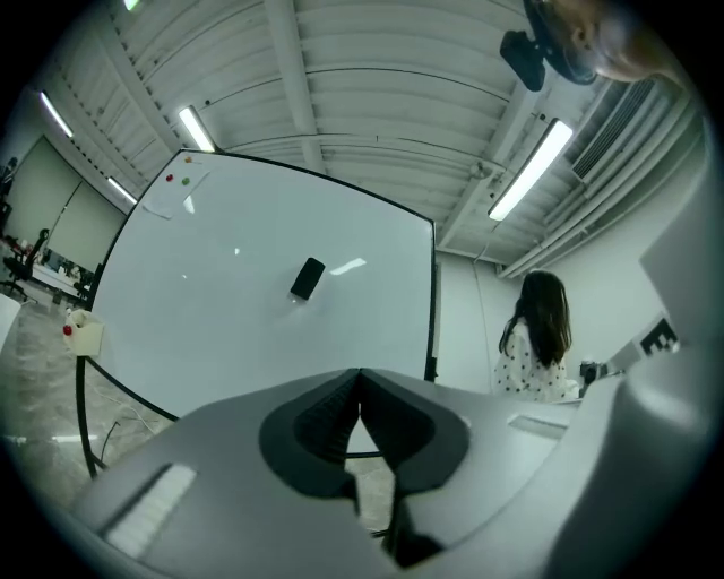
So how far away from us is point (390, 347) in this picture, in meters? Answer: The camera sees point (390, 347) at a depth of 0.438 m.
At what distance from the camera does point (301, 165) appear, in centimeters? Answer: The estimated depth of point (301, 165) from the camera is 148.2 cm.
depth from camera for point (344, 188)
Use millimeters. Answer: From the viewpoint of this photo, point (344, 188) is 519 mm away.
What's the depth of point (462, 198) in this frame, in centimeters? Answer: From the viewpoint of this photo, point (462, 198) is 149.2 cm away.
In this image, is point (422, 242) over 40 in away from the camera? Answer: No.
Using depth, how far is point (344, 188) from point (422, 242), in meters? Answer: Between point (344, 188) and point (422, 242), the distance is 0.327 m.
